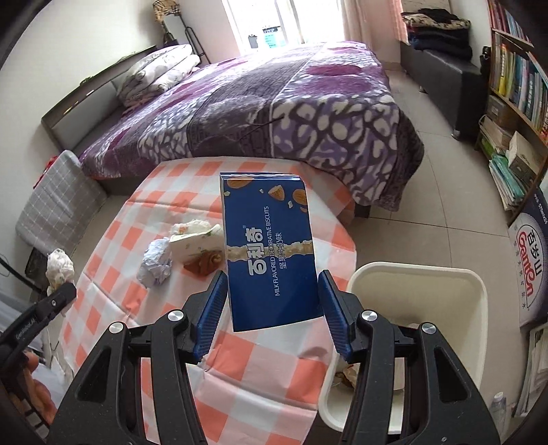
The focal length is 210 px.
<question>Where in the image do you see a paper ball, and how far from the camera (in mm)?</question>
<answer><156, 265>, 295 millimetres</answer>
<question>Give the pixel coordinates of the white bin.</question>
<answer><445, 284></answer>
